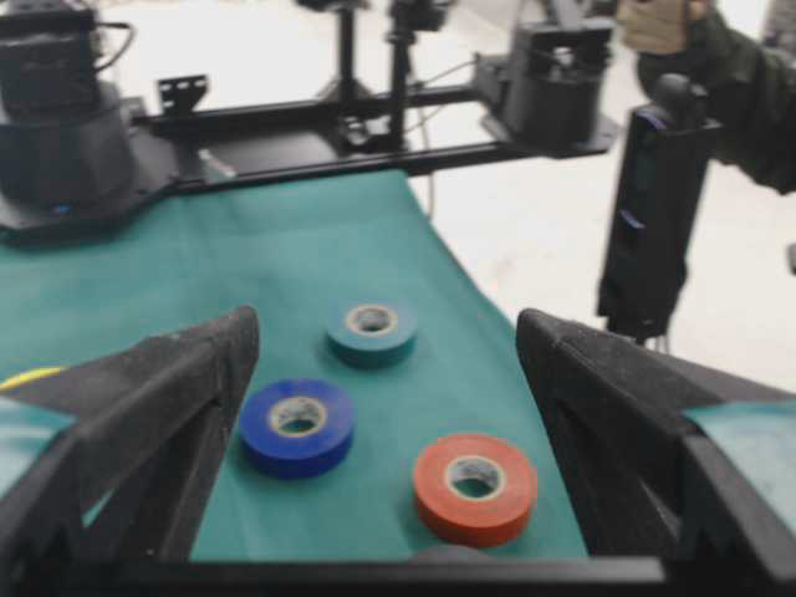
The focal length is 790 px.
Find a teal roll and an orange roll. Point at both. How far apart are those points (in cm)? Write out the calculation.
Teal roll: pixel (371, 348), depth ≈ 58.5 cm
Orange roll: pixel (474, 511), depth ≈ 46.2 cm
Gap across the image ≈ 10.7 cm
Depth gap = 58.5 - 46.2 = 12.3 cm
Distance = √(gap across the image² + depth gap²) = √(10.7² + 12.3²) = 16.3 cm
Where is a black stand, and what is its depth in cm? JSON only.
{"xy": [652, 212], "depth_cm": 40.1}
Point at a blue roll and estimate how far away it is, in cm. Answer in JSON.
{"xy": [297, 448], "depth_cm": 49.8}
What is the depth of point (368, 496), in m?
0.493
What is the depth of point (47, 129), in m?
0.694
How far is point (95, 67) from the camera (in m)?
0.717
